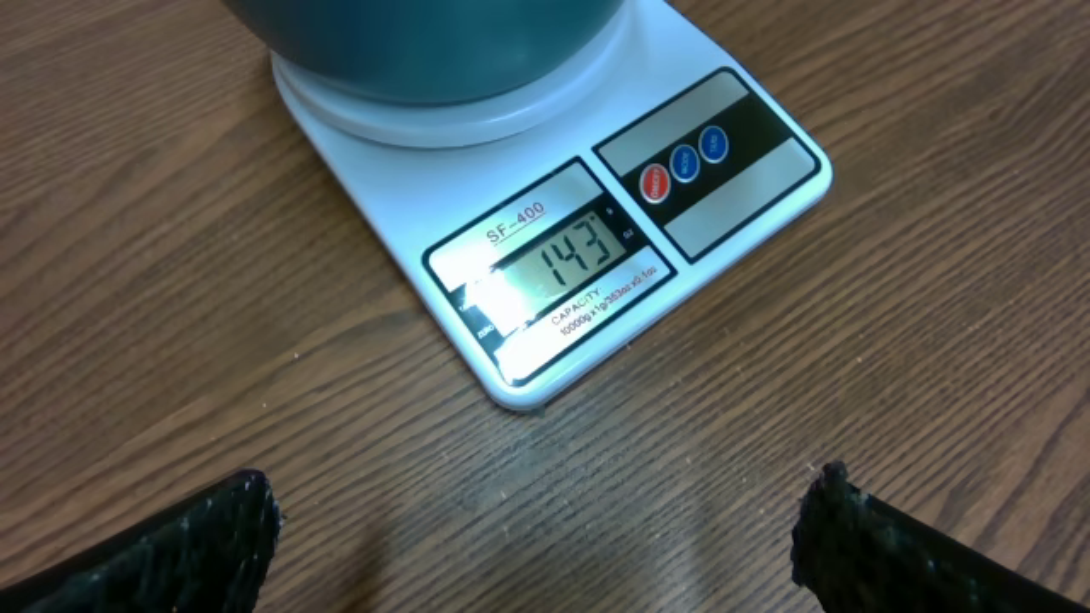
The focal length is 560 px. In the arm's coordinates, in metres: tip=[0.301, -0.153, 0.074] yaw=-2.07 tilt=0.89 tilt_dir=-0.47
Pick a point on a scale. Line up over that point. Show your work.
Scale: pixel (409, 188)
Spot straight below the gripper: (551, 529)
Offset right in the picture ≈ -0.050 m
Offset up in the picture ≈ 0.111 m
Picture right, in the arm's axes = (cos(yaw), sin(yaw)) = (cos(-2.07), sin(-2.07)) = (-0.479, -0.878)
Picture up, in the arm's axes = (-sin(yaw), cos(yaw)) = (0.878, -0.479)
Move = offset right × picture right + offset up × picture up = -0.050 × (-0.479, -0.878) + 0.111 × (0.878, -0.479) = (0.121, -0.009) m
New position = tip + move = (0.301, -0.153) + (0.121, -0.009) = (0.422, -0.162) m
Length of the move = √(0.121² + (-0.009)²) = 0.121 m
Lined up before moving (within 0.02 m)? 0.121 ≥ 0.02, so no
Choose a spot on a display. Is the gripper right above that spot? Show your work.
Display: pixel (571, 256)
Spot straight below the gripper: (551, 529)
Offset right in the picture ≈ 0.006 m
Offset up in the picture ≈ 0.084 m
Picture right, in the arm's axes = (cos(yaw), sin(yaw)) = (cos(-2.07), sin(-2.07)) = (-0.479, -0.878)
Picture up, in the arm's axes = (-sin(yaw), cos(yaw)) = (0.878, -0.479)
Move = offset right × picture right + offset up × picture up = 0.006 × (-0.479, -0.878) + 0.084 × (0.878, -0.479) = (0.071, -0.046) m
New position = tip + move = (0.301, -0.153) + (0.071, -0.046) = (0.372, -0.199) m
Length of the move = √(0.071² + (-0.046)²) = 0.085 m
Lined up (within 0.02 m)? 0.085 ≥ 0.02, so no
